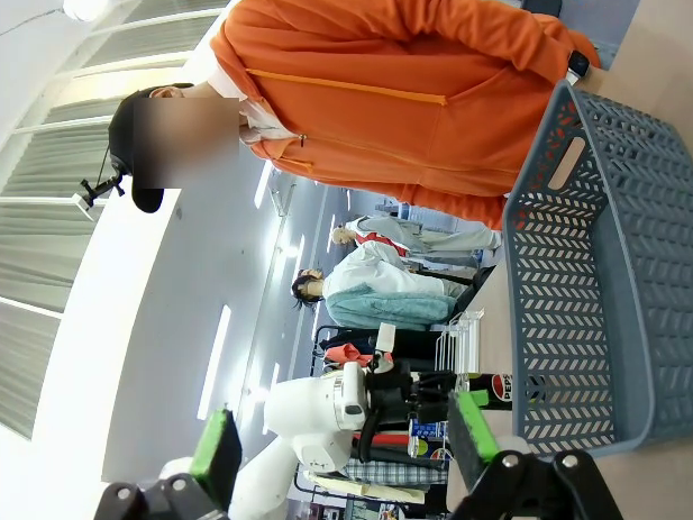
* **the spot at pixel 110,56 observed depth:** 3.056 m
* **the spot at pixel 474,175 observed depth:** 0.673 m
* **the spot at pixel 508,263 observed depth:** 0.444 m
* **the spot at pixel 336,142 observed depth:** 0.663 m
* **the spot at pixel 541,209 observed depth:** 0.452 m
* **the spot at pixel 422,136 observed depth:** 0.615 m
